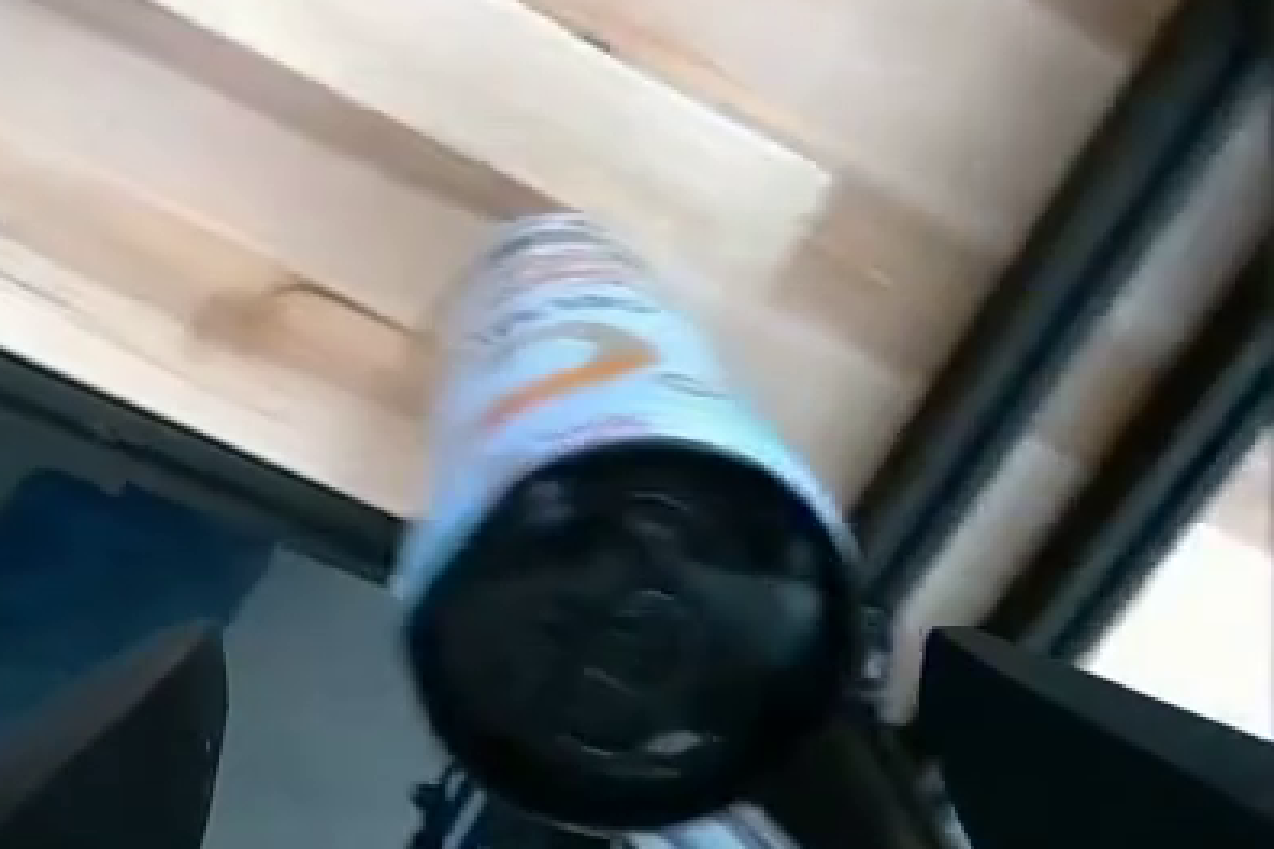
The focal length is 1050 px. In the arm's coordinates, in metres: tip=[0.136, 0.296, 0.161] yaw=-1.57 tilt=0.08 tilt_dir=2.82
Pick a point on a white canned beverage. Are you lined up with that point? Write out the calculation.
White canned beverage: pixel (627, 550)
Going straight down, the gripper lands at: (591, 584)
Gap right in the picture ≈ 0.004 m
Gap up in the picture ≈ 0.005 m
Picture right, in the arm's axes = (cos(yaw), sin(yaw)) = (cos(-1.57), sin(-1.57)) = (0.001, -1.000)
Picture up, in the arm's axes = (-sin(yaw), cos(yaw)) = (1.000, 0.001)
Move = gap right * picture right + gap up * picture up = 0.004 * (0.001, -1.000) + 0.005 * (1.000, 0.001) = (0.005, -0.004) m
Target = tip + move = (0.136, 0.296) + (0.005, -0.004) = (0.141, 0.292) m
Length of the move = sqrt(0.005^2 + (-0.004)^2) = 0.006 m
Lined up (within 0.02 m)? 0.006 < 0.02, so yes
